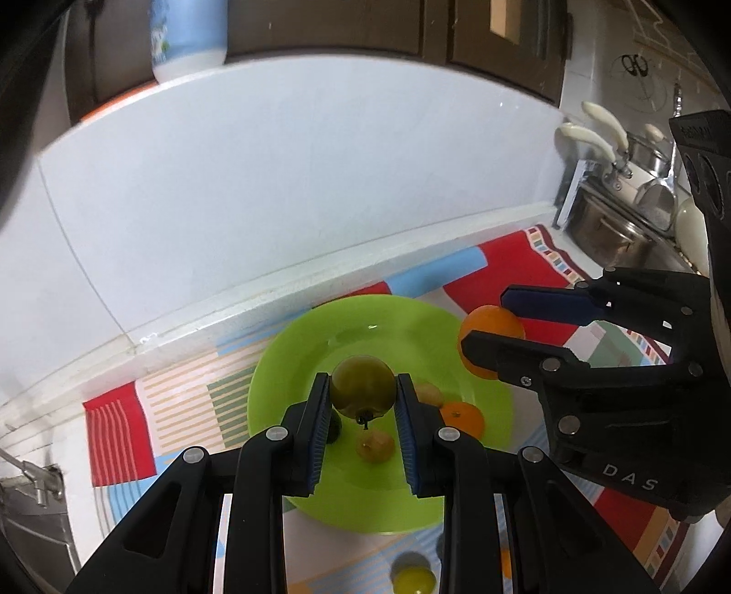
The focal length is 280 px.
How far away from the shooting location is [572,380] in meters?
0.070

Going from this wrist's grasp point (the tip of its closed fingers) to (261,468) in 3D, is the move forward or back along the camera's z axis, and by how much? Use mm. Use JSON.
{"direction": "back", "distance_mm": 70}

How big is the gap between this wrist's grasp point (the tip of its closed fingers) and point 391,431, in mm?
98

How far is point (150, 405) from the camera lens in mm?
200

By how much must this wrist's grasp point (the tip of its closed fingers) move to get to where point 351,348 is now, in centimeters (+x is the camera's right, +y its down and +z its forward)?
(-1.0, 0.1, 12.7)

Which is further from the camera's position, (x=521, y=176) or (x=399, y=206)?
(x=521, y=176)

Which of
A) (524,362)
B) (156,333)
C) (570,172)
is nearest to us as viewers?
(524,362)

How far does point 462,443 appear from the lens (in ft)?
0.234

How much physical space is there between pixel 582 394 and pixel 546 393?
14 mm

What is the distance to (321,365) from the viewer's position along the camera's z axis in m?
0.245

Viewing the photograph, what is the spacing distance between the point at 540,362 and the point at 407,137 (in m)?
0.225

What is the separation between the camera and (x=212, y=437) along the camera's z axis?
196mm

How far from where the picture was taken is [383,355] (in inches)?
10.02

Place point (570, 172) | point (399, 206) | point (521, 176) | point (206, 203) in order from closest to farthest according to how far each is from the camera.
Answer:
1. point (206, 203)
2. point (399, 206)
3. point (521, 176)
4. point (570, 172)

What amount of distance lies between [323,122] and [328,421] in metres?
0.202

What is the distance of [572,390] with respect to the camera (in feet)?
0.222

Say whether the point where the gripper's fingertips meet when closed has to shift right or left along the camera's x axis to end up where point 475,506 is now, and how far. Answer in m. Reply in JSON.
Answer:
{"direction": "right", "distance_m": 0.026}

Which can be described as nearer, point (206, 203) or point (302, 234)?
point (206, 203)

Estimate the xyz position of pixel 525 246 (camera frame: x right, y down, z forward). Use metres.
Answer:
(0.260, -0.101, 0.386)

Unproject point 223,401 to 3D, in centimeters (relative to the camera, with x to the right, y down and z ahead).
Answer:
(-12.4, 8.1, 21.9)

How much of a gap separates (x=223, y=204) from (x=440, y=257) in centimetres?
25.6

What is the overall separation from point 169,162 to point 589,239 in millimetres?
623

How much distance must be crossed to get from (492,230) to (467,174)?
0.110 m

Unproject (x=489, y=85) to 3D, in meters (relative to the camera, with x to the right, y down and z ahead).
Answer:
(0.139, -0.245, 0.210)

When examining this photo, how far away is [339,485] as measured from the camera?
0.555 feet

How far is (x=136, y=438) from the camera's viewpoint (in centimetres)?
17.8
